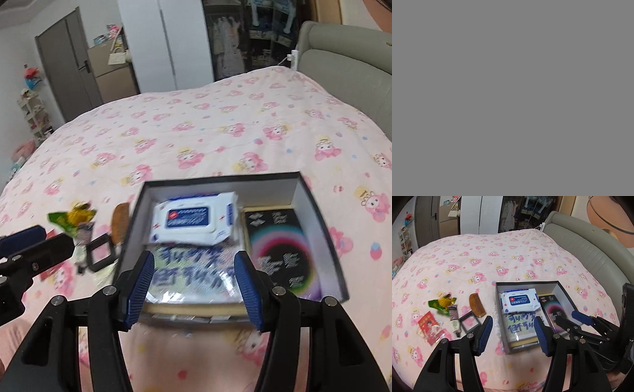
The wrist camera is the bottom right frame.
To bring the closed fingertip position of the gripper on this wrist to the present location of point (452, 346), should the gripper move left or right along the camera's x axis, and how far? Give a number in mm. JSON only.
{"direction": "left", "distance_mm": 54}

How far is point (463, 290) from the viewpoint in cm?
40.1

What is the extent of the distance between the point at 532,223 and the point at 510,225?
0.51 meters

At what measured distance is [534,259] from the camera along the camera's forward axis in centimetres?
65.6

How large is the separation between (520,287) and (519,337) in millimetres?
196

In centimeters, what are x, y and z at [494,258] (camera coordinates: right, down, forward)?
(-12.4, -25.3, 61.3)

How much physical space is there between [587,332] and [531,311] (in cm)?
24.4

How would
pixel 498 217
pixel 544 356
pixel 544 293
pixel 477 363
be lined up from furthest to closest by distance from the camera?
pixel 498 217 → pixel 544 293 → pixel 544 356 → pixel 477 363

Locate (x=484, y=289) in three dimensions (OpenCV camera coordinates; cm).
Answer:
(-13.1, -2.1, 42.1)

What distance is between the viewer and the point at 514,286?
0.37 meters

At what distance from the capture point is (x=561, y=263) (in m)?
0.62

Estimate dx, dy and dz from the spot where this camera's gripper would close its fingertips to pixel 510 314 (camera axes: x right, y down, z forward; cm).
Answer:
(-0.8, 3.8, 20.2)

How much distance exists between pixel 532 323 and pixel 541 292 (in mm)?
185

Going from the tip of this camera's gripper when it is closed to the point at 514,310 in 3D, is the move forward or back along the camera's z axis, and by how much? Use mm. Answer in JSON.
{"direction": "forward", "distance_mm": 191}

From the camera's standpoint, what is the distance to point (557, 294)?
1.396 feet

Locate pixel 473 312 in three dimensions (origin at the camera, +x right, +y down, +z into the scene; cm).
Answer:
(-14.8, 7.1, 33.1)

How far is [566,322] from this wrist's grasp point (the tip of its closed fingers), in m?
0.09

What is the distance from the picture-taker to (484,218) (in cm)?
125.0

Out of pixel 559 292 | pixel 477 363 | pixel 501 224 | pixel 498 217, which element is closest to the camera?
pixel 477 363

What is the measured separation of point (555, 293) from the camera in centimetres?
44.3

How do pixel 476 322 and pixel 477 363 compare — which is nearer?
pixel 477 363

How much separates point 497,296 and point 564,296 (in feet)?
0.98

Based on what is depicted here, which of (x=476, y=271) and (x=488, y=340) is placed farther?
(x=476, y=271)

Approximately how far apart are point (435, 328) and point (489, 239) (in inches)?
37.08

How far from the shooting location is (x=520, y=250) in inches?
29.12

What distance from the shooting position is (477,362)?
0.23m
